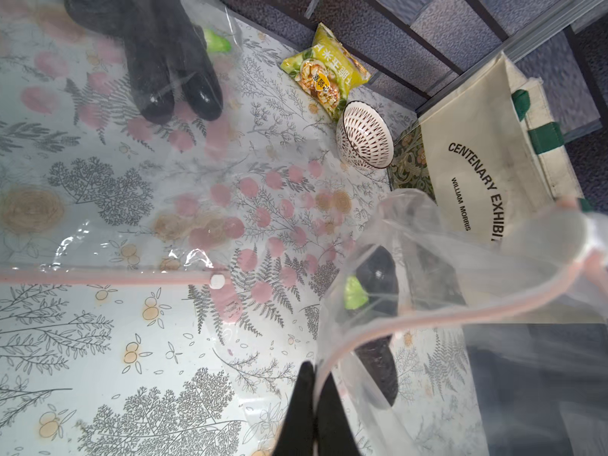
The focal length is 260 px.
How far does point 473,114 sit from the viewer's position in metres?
0.372

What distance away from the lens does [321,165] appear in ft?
1.382

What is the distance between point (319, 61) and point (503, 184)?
0.321 metres

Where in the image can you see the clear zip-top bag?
(435, 237)

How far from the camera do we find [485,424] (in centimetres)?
47.3

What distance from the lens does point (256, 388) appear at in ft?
0.926

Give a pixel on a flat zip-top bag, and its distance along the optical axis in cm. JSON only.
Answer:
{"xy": [218, 206], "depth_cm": 31.3}

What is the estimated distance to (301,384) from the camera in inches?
3.17

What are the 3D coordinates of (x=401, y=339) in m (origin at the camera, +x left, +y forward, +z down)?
(-0.160, 0.415, 0.169)

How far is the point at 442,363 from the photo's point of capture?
1.481ft

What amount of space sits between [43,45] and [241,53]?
0.733 feet

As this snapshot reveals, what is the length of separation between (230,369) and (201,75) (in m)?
0.309

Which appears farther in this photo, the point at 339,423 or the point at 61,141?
the point at 61,141

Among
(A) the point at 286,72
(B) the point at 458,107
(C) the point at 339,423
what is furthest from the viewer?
(A) the point at 286,72

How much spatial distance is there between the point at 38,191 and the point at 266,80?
1.016 ft

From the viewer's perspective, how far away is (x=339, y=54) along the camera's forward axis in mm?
422

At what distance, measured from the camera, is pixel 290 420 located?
0.067 meters

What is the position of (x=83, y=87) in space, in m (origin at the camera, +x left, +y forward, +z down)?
(0.228, 0.271, -0.136)

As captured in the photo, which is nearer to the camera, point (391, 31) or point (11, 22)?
point (11, 22)
